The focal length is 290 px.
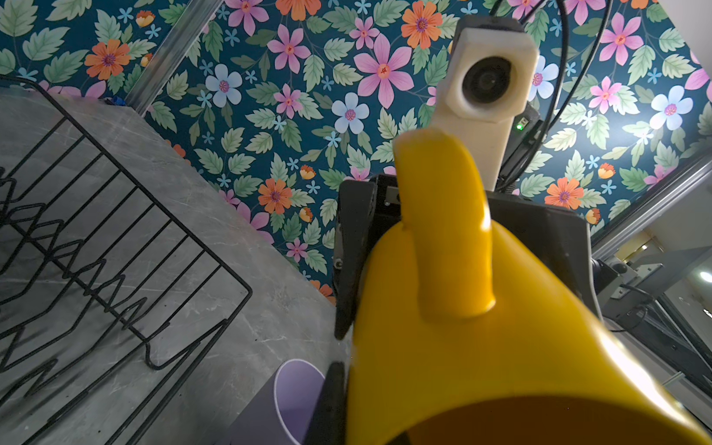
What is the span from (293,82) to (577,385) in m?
0.724

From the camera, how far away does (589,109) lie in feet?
2.118

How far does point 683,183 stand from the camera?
0.652 m

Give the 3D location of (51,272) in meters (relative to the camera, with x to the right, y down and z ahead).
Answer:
(-0.331, 0.050, 0.320)

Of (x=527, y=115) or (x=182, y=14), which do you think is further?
(x=182, y=14)

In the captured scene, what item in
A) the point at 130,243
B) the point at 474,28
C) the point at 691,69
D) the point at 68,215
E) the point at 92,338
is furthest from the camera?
the point at 691,69

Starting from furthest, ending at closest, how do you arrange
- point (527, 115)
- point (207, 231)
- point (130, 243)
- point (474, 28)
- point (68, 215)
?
point (207, 231) > point (130, 243) > point (68, 215) > point (527, 115) > point (474, 28)

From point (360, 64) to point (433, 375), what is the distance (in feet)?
2.279

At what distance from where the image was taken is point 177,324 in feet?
1.296

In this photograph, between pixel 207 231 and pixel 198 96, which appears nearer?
pixel 207 231

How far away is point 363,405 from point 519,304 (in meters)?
0.041

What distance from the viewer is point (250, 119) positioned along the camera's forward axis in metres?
0.697

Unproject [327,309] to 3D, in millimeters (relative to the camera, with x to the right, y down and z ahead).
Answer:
(-69, 194, 704)

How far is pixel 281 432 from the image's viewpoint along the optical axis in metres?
0.264

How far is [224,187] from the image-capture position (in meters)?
0.746

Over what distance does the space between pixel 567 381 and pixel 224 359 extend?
1.484 feet

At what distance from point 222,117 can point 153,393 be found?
1.860 ft

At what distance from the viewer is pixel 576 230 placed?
0.142m

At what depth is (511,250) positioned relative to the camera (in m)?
0.085

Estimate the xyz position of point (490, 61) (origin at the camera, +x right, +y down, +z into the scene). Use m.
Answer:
(0.061, -0.069, 0.131)

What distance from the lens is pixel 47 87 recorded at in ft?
1.650

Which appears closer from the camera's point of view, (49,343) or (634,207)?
(49,343)

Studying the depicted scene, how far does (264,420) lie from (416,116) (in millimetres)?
609
